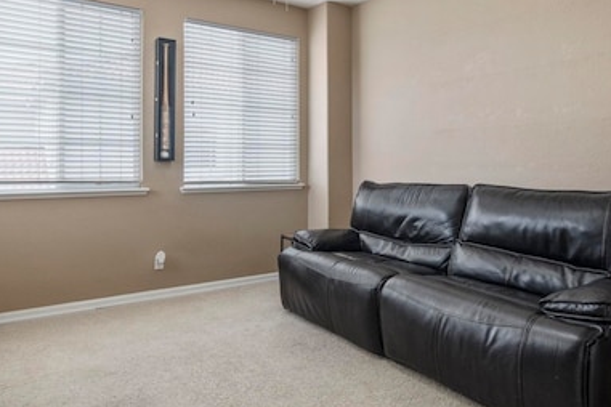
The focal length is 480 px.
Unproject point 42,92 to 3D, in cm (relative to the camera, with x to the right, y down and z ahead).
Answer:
(-194, -83, 350)

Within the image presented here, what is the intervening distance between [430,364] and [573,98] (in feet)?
6.21

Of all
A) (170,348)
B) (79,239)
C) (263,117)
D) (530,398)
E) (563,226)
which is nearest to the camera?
(530,398)

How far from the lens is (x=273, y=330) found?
3.28 meters

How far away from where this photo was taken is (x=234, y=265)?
4.44m

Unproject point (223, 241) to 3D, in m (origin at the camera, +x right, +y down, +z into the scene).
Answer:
(-0.73, 0.33, 4.36)

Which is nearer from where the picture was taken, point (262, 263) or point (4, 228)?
point (4, 228)

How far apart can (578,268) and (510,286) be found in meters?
0.37

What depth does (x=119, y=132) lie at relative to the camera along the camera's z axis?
382cm

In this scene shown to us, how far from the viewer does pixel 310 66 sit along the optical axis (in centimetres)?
474

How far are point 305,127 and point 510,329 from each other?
10.4ft

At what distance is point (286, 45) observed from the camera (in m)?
4.65

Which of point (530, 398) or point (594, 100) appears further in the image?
point (594, 100)

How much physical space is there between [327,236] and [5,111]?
2471 millimetres

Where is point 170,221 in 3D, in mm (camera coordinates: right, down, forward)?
(-1135, 142, 4085)

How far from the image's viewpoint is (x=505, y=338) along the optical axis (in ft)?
6.73

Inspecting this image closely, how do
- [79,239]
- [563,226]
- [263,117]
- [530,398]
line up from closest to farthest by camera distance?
[530,398] < [563,226] < [79,239] < [263,117]

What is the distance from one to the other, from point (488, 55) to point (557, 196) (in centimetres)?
135

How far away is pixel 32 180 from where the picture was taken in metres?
3.51

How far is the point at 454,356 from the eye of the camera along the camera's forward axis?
227cm

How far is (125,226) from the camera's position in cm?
388

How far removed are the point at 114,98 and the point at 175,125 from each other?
0.52 metres

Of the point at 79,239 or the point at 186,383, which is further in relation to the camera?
the point at 79,239
